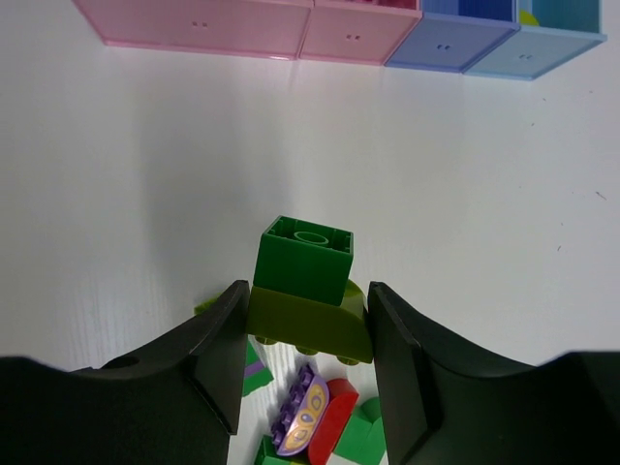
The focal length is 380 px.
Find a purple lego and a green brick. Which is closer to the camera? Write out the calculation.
Purple lego: at (297, 420), depth ≈ 27.5 cm
Green brick: at (304, 261), depth ≈ 12.8 cm
Comparison: 12.8 < 27.5
Closer: green brick
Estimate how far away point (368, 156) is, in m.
0.322
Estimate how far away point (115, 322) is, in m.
0.282
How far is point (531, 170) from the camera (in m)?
0.352
